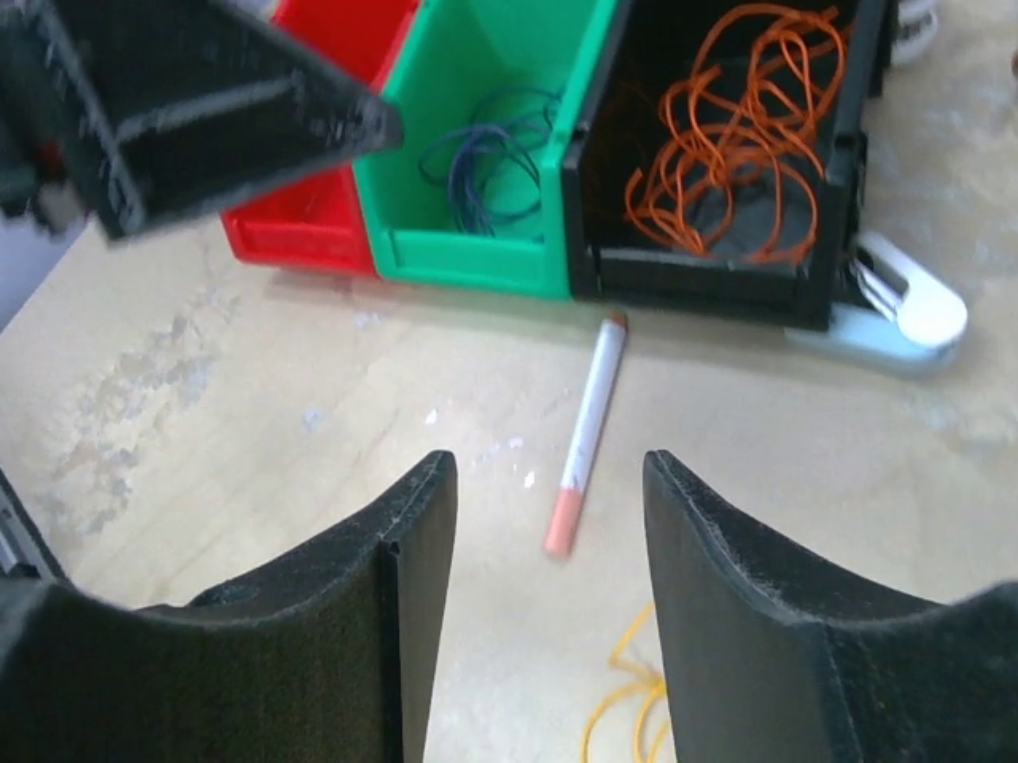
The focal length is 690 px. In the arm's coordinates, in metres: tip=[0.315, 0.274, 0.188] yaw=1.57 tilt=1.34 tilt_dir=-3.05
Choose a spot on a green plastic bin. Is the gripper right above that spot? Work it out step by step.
Green plastic bin: pixel (484, 46)
Going straight down, the gripper lands at: (703, 585)
Gap right in the image ≈ -0.098 m
Gap up in the image ≈ 0.323 m
Image right, in the arm's axes = (cos(yaw), sin(yaw)) = (cos(1.57), sin(1.57)) = (0.001, 1.000)
Image up, in the arm's axes = (-sin(yaw), cos(yaw)) = (-1.000, 0.001)
Move = gap right × image right + gap up × image up = -0.098 × (0.001, 1.000) + 0.323 × (-1.000, 0.001) = (-0.323, -0.098) m
Target = tip + move = (0.315, 0.274) + (-0.323, -0.098) = (-0.008, 0.176) m
Distance to move = √((-0.323)² + (-0.098)²) = 0.338 m
Lined up (within 0.02 m)? 0.338 ≥ 0.02, so no
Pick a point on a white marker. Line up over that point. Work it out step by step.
White marker: pixel (610, 342)
Going straight down, the gripper lands at: (703, 585)
Gap right in the image ≈ -0.034 m
Gap up in the image ≈ 0.119 m
Image right, in the arm's axes = (cos(yaw), sin(yaw)) = (cos(1.57), sin(1.57)) = (0.001, 1.000)
Image up, in the arm's axes = (-sin(yaw), cos(yaw)) = (-1.000, 0.001)
Move = gap right × image right + gap up × image up = -0.034 × (0.001, 1.000) + 0.119 × (-1.000, 0.001) = (-0.119, -0.034) m
Target = tip + move = (0.315, 0.274) + (-0.119, -0.034) = (0.196, 0.240) m
Distance to move = √((-0.119)² + (-0.034)²) = 0.124 m
Already lined up (within 0.02 m)? 0.124 ≥ 0.02, so no
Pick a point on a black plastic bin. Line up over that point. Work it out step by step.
Black plastic bin: pixel (624, 269)
Going straight down, the gripper lands at: (703, 585)
Gap right in the image ≈ -0.016 m
Gap up in the image ≈ 0.138 m
Image right, in the arm's axes = (cos(yaw), sin(yaw)) = (cos(1.57), sin(1.57)) = (0.001, 1.000)
Image up, in the arm's axes = (-sin(yaw), cos(yaw)) = (-1.000, 0.001)
Move = gap right × image right + gap up × image up = -0.016 × (0.001, 1.000) + 0.138 × (-1.000, 0.001) = (-0.138, -0.016) m
Target = tip + move = (0.315, 0.274) + (-0.138, -0.016) = (0.177, 0.258) m
Distance to move = √((-0.138)² + (-0.016)²) = 0.139 m
Already lined up (within 0.02 m)? 0.139 ≥ 0.02, so no
